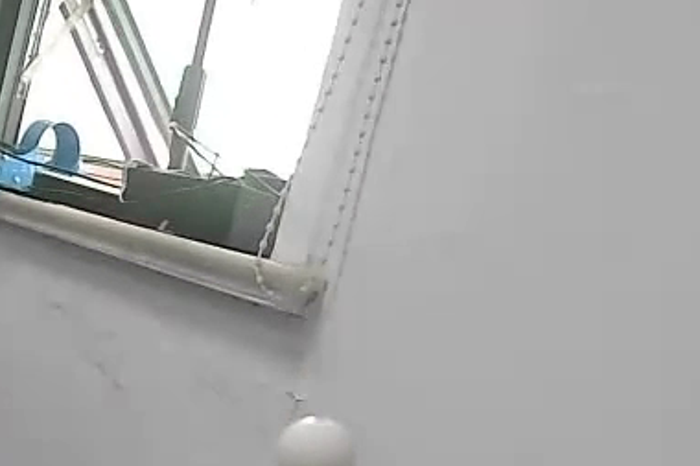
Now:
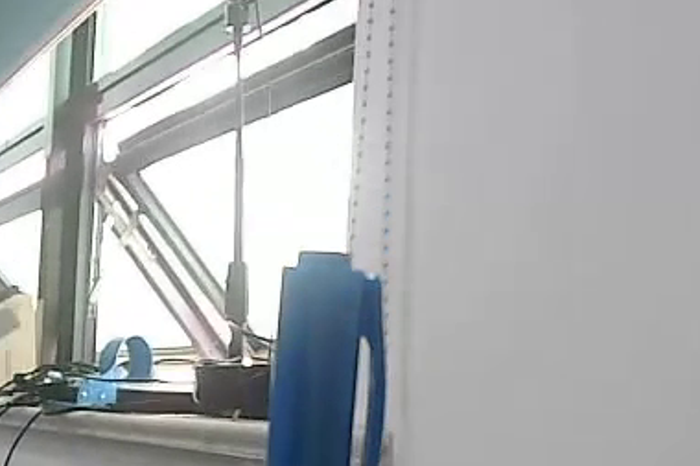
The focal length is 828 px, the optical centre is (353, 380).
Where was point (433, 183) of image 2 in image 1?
[436, 20]
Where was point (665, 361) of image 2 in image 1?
[630, 260]
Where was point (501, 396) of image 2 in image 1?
[451, 263]
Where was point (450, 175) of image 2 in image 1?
[455, 16]
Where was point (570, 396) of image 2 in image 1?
[522, 277]
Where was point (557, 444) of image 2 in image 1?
[496, 323]
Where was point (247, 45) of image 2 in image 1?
out of view
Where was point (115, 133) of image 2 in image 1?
out of view
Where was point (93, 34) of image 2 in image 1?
out of view
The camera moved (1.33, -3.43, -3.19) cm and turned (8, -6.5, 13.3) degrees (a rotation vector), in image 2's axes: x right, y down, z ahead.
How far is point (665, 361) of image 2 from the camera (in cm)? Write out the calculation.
Match in image 1: (630, 260)
Lens distortion: small
With the camera's turn undone = (630, 260) rotated by (-8, 6.5, -13.3) degrees = (710, 300)
Shift in y = 300 - 361 = -61 px
Pixels from centre = 300 - 380 = -80 px
Depth = (focal length × move down - pixels from centre × move ahead) / shift = (828 × (-3.43) - (-80) × (-3.19)) / (-61) = (-2840.04 - 255.2) / (-61) = -3095.24 / (-61) = 50.7 cm
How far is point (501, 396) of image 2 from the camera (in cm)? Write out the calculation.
Match in image 1: (451, 263)
Lens distortion: small
With the camera's turn undone = (451, 263) rotated by (-8, 6.5, -13.3) degrees = (529, 347)
Shift in y = 347 - 396 = -49 px
Pixels from centre = 347 - 380 = -33 px
Depth = (focal length × move down - pixels from centre × move ahead) / shift = (828 × (-3.43) - (-33) × (-3.19)) / (-49) = (-2840.04 - 105.27) / (-49) = -2945.31 / (-49) = 60.1 cm
